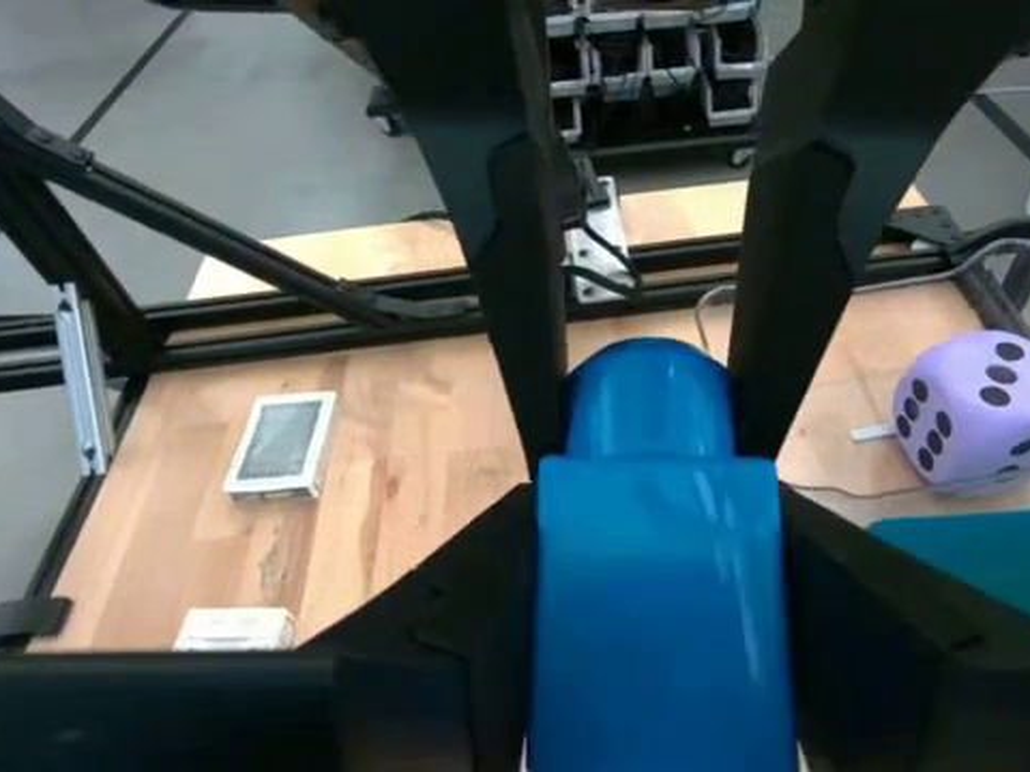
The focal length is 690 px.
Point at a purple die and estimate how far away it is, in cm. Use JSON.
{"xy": [986, 397], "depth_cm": 41.3}
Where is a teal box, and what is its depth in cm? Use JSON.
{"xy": [1024, 554], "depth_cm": 39.9}
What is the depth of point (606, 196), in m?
0.69
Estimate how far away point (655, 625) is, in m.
0.08
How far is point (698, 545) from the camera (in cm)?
8.6
